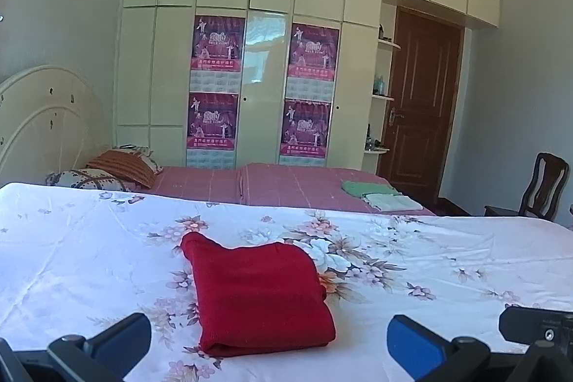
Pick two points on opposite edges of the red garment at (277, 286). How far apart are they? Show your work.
Actual size ≈ 17.4 cm
Edge pixels: (196, 296), (322, 281)
Apparent size = √((322 − 196)² + (296 − 281)²) = 127 px
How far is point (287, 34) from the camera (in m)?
2.455
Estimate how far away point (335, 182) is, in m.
2.095
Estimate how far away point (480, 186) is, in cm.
309.3
